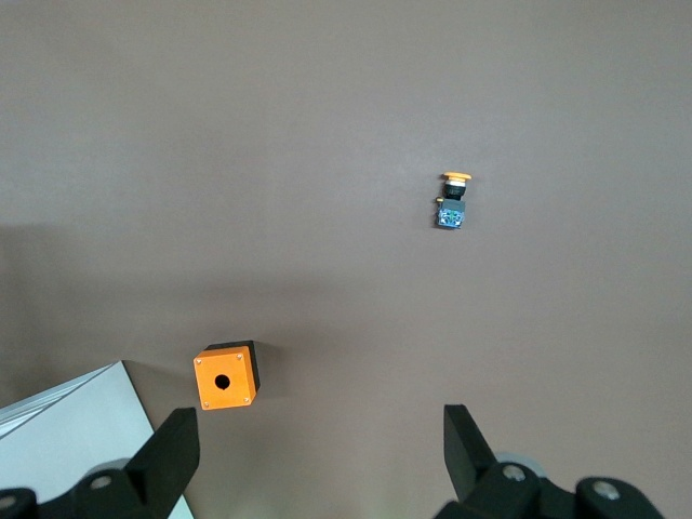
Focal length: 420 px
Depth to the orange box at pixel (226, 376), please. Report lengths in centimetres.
60.5 cm.
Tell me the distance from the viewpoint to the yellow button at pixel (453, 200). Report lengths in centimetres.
59.1 cm.
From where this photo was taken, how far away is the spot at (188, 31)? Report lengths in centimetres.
59.7 cm.
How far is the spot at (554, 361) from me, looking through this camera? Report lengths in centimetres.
64.6 cm.
